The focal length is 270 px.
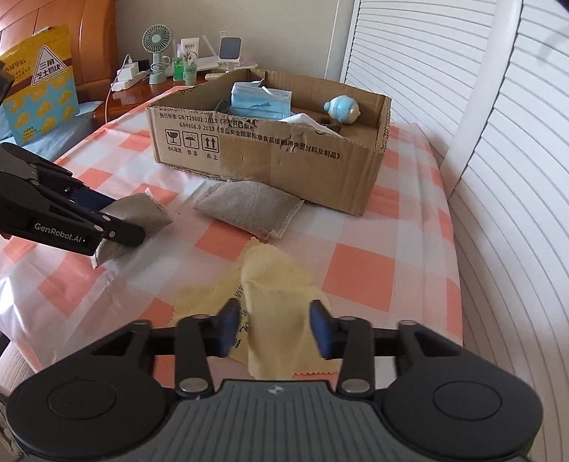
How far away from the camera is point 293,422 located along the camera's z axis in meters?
0.044

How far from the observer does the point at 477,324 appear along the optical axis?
302mm

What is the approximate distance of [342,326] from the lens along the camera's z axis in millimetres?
93

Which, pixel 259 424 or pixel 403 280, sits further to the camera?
pixel 403 280

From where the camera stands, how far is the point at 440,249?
24.8cm

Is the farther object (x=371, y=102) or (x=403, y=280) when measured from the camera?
(x=371, y=102)

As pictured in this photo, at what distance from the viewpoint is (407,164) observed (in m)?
0.365

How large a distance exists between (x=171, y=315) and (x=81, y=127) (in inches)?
29.03

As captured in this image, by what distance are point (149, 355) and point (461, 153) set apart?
1.459 feet

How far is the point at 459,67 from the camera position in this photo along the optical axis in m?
0.352

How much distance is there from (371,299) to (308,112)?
1.144 ft

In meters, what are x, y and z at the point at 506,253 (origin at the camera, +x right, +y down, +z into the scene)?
(0.283, 0.025, 0.263)

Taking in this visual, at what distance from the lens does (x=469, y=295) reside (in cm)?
32.7

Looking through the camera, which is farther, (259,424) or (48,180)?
(48,180)

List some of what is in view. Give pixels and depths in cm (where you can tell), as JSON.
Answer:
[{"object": "wooden bedside table", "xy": [163, 86]}, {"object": "small green fan", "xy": [158, 49], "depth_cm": 68.1}]

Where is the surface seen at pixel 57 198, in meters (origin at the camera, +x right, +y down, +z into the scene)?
(-0.146, -0.023, 0.132)

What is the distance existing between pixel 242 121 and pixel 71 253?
0.670ft

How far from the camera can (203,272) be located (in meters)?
0.208
